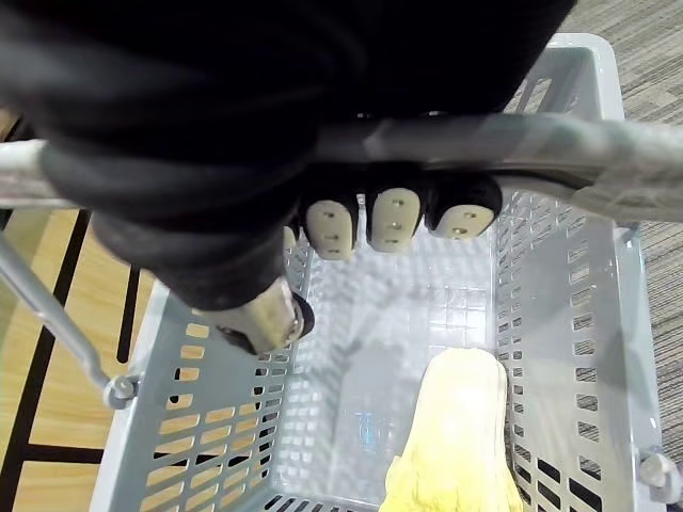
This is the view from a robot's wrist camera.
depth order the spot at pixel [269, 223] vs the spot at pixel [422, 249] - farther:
The spot at pixel [422, 249]
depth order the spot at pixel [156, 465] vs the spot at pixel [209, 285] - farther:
The spot at pixel [156, 465]
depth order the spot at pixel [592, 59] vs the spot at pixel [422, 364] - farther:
The spot at pixel [422, 364]
